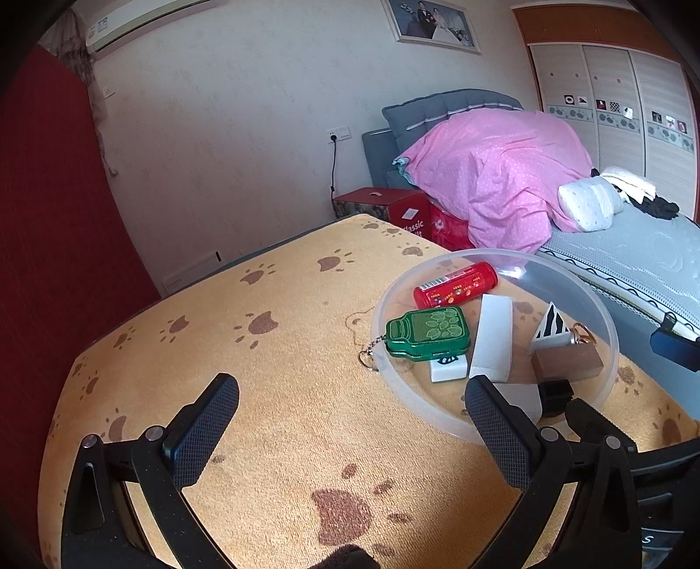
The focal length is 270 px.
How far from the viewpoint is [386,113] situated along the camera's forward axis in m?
1.346

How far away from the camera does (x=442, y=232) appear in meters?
1.342

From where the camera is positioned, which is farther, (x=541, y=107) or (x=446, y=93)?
(x=541, y=107)

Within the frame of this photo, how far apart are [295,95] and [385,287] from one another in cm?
154.0

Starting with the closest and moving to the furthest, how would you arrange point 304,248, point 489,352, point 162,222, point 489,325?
point 489,352
point 489,325
point 304,248
point 162,222

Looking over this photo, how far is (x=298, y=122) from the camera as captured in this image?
1328 mm

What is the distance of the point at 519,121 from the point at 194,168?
5.972 ft

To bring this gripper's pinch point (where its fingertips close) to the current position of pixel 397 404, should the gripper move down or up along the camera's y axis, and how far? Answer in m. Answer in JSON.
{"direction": "down", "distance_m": 0.047}

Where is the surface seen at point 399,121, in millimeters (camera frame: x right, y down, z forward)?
(293, -1059, 1359)

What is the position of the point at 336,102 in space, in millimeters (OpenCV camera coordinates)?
(-92, -1218, 1360)

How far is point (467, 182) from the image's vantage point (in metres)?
1.056

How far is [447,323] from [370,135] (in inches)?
65.50

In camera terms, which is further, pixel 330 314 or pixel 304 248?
pixel 304 248

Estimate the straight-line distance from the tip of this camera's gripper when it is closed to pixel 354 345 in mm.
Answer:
126

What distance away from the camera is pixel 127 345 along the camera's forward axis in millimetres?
346

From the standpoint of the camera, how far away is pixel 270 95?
1180 millimetres

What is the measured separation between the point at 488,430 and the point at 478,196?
3.826 ft

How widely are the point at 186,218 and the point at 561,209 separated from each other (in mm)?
1890

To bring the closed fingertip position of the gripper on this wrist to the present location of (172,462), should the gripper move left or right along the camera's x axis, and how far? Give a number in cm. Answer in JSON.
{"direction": "left", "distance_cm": 5.0}

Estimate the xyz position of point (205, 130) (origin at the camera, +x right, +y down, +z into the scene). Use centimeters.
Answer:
(-79.5, -91.8, 111.1)

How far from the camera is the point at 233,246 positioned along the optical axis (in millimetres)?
1463

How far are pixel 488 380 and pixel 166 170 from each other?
1631mm

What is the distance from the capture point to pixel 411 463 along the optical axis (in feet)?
0.500

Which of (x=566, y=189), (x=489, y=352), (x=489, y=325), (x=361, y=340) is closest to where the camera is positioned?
(x=489, y=352)

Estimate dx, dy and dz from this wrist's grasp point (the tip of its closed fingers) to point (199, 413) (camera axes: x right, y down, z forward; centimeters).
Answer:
(-4.9, 0.3, -5.8)

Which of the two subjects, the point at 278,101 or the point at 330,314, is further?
the point at 278,101

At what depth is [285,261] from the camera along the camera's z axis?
1.439ft
